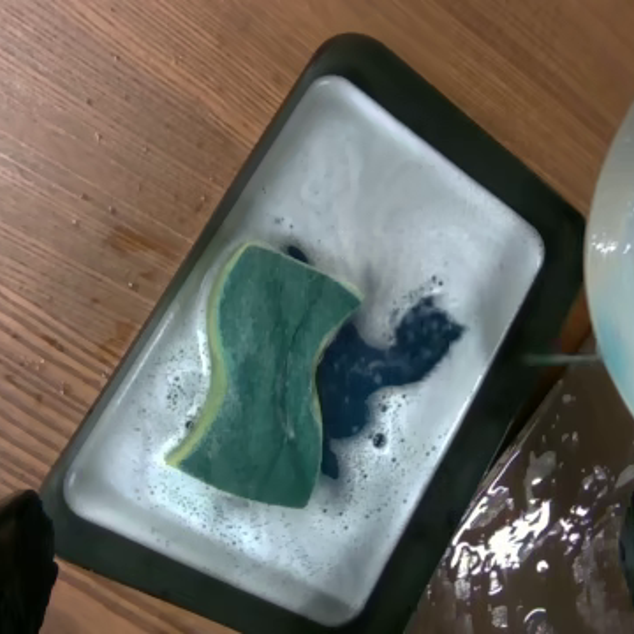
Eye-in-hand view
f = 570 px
- What's the forward offset of the green sponge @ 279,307 from the fingertips along the tool axis (inches)? Return JSON.
- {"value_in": 6.8}
- how far r the fingers from the blue stain @ 361,368
Answer in inches. Return JSON.
- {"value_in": 8.6}
- Looking at the image, how far left or right of the fingertips is the green sponge (inches)? Return JSON. Positive means right.
- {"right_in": -1.1}
